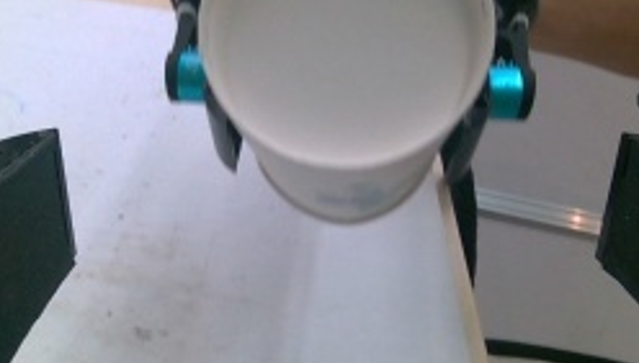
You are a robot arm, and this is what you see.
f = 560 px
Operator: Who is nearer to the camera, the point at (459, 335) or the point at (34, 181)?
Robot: The point at (34, 181)
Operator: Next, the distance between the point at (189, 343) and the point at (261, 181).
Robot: About 134 mm
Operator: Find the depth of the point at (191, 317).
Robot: About 282 mm
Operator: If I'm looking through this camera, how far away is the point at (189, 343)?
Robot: About 270 mm
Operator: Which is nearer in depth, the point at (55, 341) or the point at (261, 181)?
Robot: The point at (55, 341)
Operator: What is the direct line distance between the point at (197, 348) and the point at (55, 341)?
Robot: About 66 mm
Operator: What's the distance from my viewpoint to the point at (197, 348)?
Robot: About 269 mm
